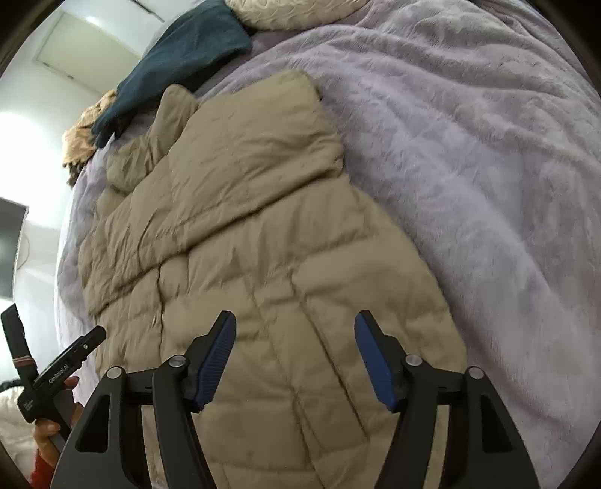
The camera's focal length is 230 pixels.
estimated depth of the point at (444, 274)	5 inches.
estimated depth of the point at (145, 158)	12 inches.
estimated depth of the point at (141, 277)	11 inches.
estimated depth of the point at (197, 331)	8 inches.
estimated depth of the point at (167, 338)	8 inches.
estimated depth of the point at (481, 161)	5 inches.
